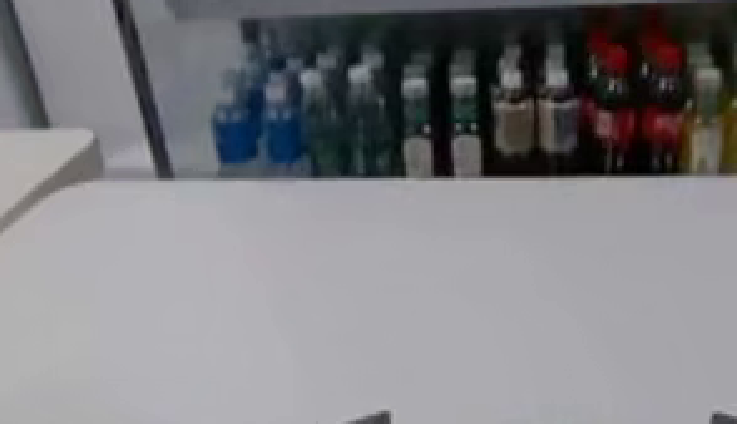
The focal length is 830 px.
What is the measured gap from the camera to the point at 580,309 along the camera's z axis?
30.9cm

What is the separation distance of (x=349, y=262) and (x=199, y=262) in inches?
2.70

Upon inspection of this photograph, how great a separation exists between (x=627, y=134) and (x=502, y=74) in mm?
197

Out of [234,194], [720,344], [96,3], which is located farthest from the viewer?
[96,3]

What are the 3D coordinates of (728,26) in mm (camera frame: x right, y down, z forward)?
(531, -276, 1155)

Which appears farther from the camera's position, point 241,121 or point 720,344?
point 241,121

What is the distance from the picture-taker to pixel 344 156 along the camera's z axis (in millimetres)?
1257

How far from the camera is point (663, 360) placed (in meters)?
0.275

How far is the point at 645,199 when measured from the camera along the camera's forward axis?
37.4 centimetres

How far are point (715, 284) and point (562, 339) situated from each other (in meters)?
0.070

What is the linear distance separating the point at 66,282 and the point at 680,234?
0.268m

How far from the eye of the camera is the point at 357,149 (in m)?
1.244

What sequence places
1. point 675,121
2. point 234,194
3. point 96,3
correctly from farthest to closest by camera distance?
point 96,3, point 675,121, point 234,194

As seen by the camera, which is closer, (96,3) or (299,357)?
(299,357)

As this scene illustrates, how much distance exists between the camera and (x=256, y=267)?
37.0cm

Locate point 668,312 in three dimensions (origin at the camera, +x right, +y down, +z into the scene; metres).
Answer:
(0.114, 0.038, 0.299)

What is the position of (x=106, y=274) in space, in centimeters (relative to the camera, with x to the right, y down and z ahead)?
(-11.2, 2.8, 38.3)

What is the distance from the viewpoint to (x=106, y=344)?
33.3cm

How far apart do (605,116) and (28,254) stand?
2.862ft

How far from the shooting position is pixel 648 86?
1108 millimetres

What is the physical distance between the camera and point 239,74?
131.7 cm

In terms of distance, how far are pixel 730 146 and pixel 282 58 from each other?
27.51 inches
